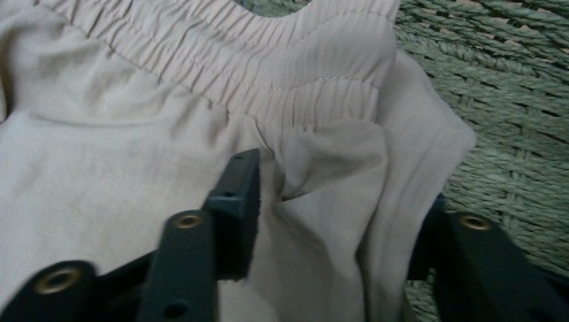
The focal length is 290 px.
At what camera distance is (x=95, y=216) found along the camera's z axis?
95mm

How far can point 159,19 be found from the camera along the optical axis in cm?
10.5

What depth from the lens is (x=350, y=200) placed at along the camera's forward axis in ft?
0.232

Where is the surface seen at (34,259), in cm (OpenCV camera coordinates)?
(-8.0, 3.2, 9.3)

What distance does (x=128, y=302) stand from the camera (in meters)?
0.060

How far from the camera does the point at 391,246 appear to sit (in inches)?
2.69

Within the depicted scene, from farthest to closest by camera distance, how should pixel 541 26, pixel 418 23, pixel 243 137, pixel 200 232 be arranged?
pixel 418 23 > pixel 541 26 > pixel 243 137 > pixel 200 232

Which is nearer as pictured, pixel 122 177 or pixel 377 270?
pixel 377 270

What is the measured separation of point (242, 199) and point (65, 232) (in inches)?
2.66

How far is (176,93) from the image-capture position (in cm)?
10.1

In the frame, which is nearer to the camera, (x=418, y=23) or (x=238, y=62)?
(x=238, y=62)

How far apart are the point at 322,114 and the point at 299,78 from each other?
0.016 m

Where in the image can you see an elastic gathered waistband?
(269, 74)

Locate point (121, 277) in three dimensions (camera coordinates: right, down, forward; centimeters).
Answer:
(-3.5, 2.5, 6.3)

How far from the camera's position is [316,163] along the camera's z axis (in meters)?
0.080

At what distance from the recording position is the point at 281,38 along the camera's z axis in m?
0.097

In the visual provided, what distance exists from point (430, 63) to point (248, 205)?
4.83 inches

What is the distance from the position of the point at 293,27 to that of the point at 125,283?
0.086m
